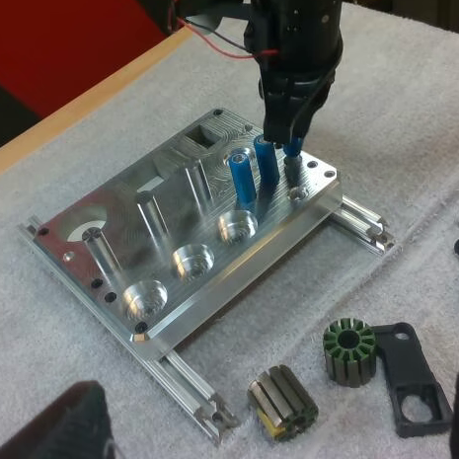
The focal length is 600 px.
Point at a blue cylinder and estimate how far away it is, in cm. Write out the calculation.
Location: (238, 162)
Edge pixels: (237, 153), (247, 203)
Size in pixels = √((247 - 237)² + (203 - 153)²) = 51 px
Real size ≈ 4.7 cm
Distance from the camera = focal length · real size / size in pixels = 600 · 4.7 / 51 = 55.3 cm
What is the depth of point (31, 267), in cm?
60.6
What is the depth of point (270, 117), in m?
0.441
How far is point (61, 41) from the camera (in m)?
1.094
